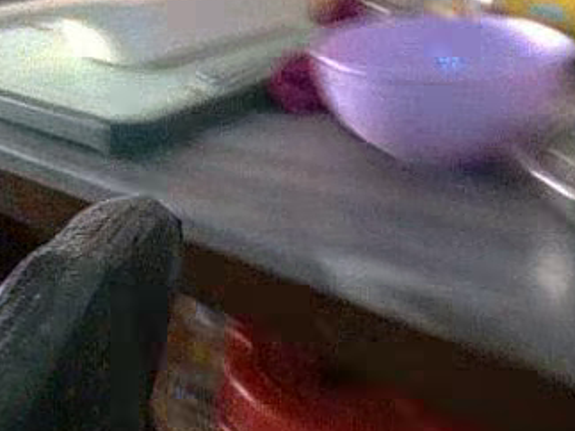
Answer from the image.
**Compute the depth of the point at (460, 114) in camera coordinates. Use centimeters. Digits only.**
32.8

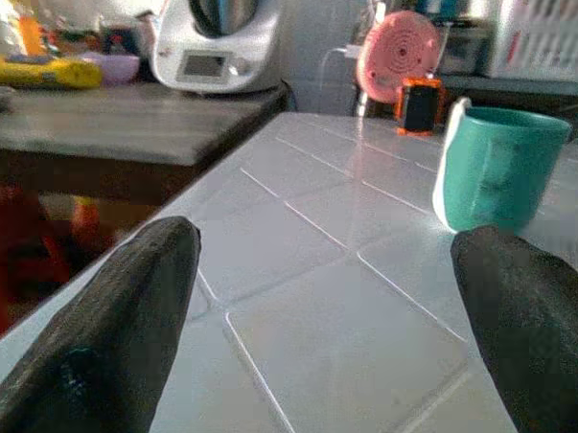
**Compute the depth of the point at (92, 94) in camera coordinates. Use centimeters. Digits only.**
84.2

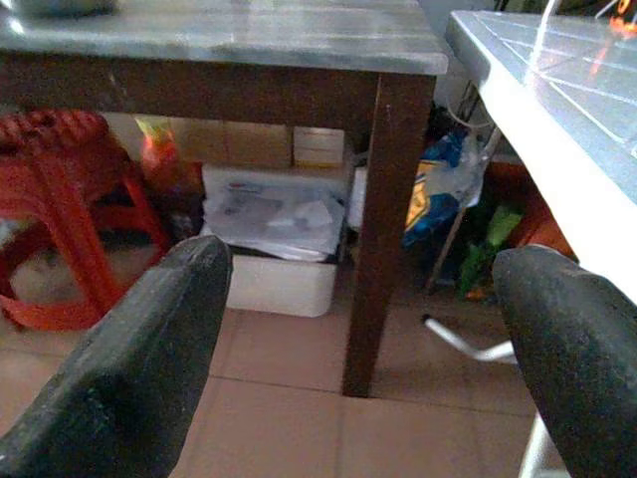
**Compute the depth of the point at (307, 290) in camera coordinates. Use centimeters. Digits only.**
93.7

